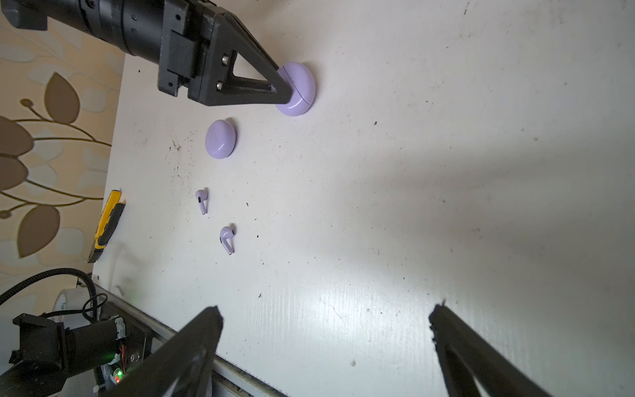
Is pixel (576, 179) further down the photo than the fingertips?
no
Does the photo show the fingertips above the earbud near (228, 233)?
no
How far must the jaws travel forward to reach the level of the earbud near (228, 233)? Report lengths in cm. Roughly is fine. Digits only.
16
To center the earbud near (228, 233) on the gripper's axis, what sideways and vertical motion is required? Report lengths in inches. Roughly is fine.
5 to the left; 3 down
